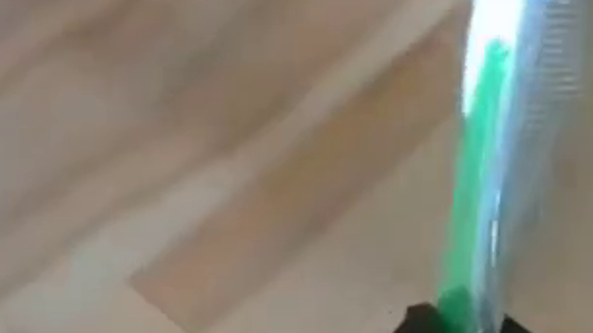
What distance separates pixel [384, 57] from the camera? No need to be exact. Answer: 0.10 meters.
What distance is pixel [543, 213] from the camera at? No need to be exact. Answer: 0.11 meters.
Estimate depth: pixel [419, 20]. No need to be exact. Answer: 0.10 meters.
how far apart the handle at [454, 299] and pixel [12, 213]
No need to be exact. Answer: 0.07 meters.
